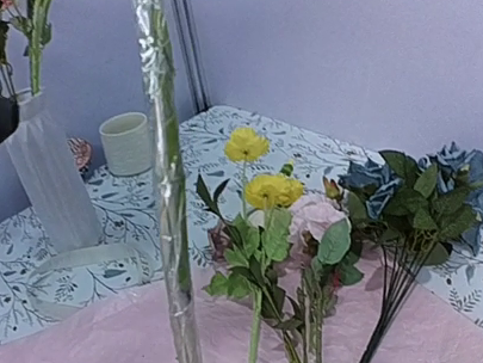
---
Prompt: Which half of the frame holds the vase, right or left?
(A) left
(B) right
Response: (A)

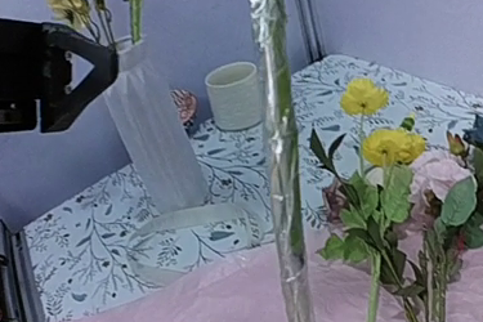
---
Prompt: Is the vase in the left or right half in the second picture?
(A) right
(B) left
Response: (B)

